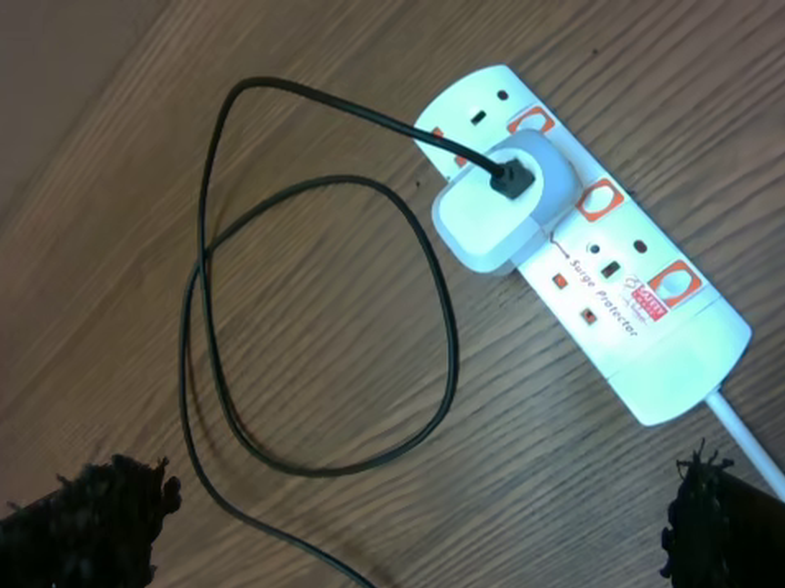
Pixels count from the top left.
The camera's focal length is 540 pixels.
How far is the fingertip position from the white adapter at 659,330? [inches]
7.5 inches in a straight line.
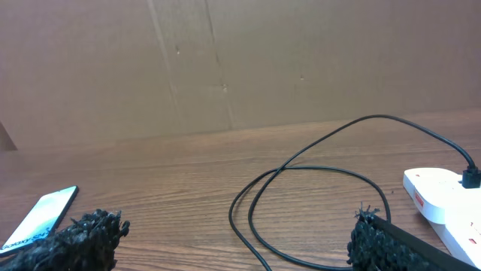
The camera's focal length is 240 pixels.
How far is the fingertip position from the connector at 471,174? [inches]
11.3 inches in a straight line.
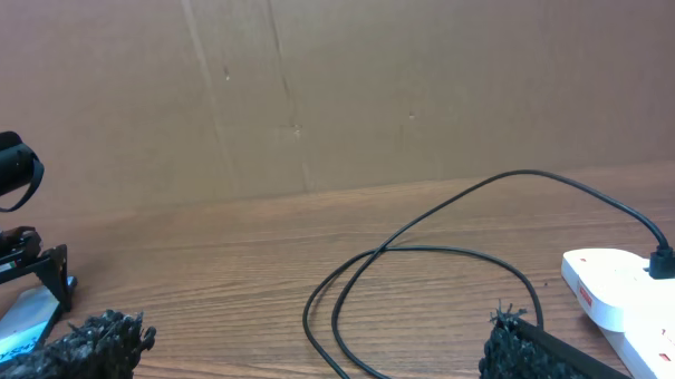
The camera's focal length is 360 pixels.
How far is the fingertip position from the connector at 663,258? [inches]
11.3 inches in a straight line.
